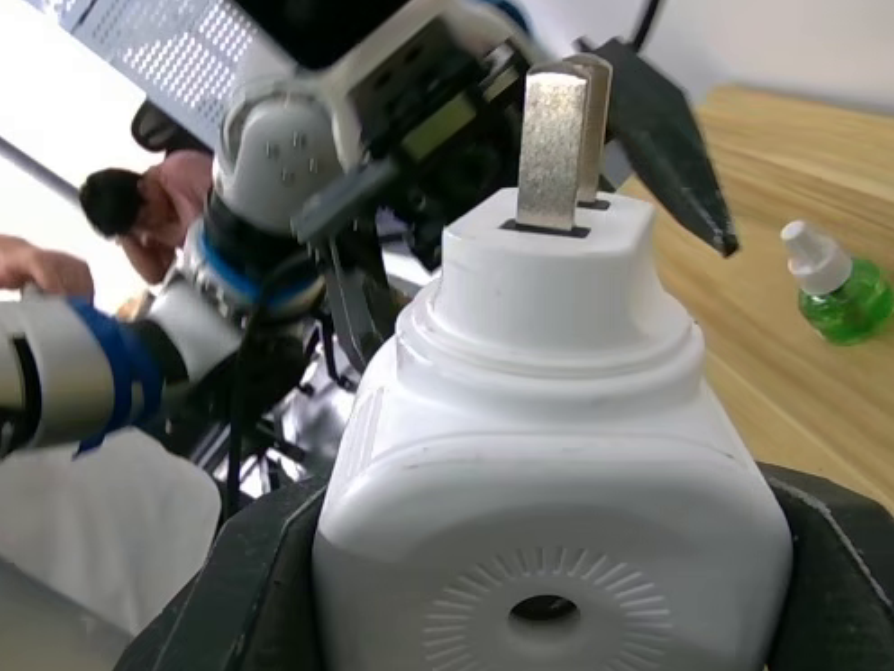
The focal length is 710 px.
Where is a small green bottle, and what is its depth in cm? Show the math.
Location: (846, 293)
Opposite edges: (801, 309), (852, 258)
Span in pixels = sqrt((852 - 801)^2 + (309 - 258)^2) = 72 px
True span ≈ 3.8 cm
Depth = focal length * true span / span in pixels = 710 * 3.8 / 72 = 37.5 cm
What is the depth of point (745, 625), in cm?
8.1
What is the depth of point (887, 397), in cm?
36.5
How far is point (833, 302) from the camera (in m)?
0.38
